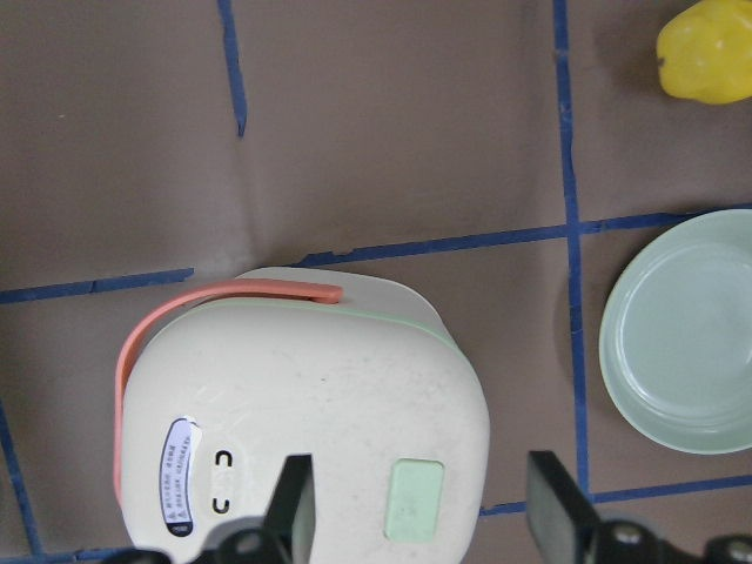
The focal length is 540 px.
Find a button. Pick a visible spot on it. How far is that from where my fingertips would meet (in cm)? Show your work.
Where the fingertips would meet: pixel (419, 482), depth ≈ 16.0 cm
Button: pixel (415, 499), depth ≈ 26.7 cm
Ahead = object depth - fingertip depth = 26.7 - 16.0 = 10.7 cm
Right of the fingertips ≈ 0.5 cm
Down from the fingertips ≈ 4.9 cm
Straight-line distance = √(ahead² + right² + down²) = √(10.7² + 0.5² + 4.9²) = 11.8 cm
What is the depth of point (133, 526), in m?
0.269
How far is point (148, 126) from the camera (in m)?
0.404
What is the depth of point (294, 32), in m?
0.394
